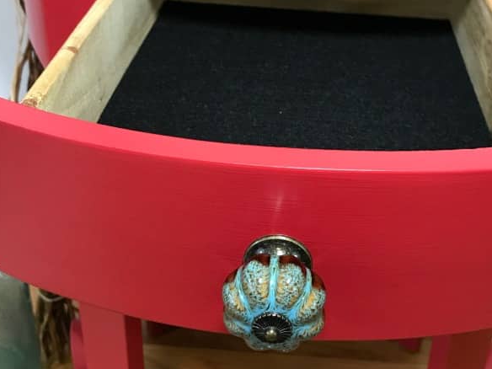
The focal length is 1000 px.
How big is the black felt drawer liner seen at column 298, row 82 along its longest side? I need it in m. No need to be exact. 0.28 m
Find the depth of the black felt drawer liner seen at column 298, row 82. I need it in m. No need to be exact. 0.81 m
